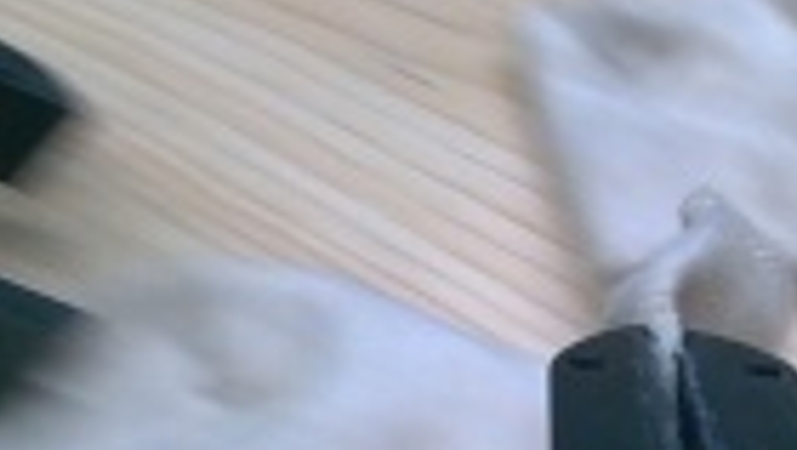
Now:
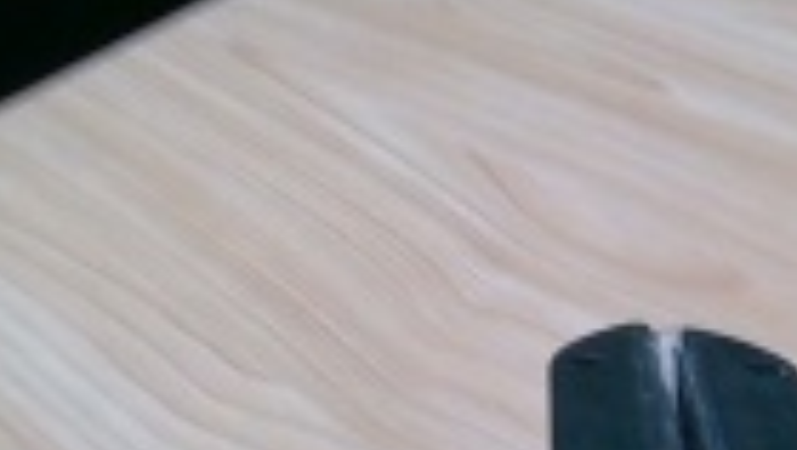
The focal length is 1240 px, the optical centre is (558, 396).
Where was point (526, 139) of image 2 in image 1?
out of view
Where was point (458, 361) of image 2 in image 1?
out of view
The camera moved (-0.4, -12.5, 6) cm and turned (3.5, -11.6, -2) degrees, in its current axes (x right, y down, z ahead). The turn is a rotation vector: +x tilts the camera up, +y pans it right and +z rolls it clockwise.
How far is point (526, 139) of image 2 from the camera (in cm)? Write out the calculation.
Same point in image 1: out of view, so can't triangulate
Depth ~ 35.8 cm
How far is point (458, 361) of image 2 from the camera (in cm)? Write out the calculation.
Same point in image 1: out of view, so can't triangulate
Depth ~ 29.4 cm
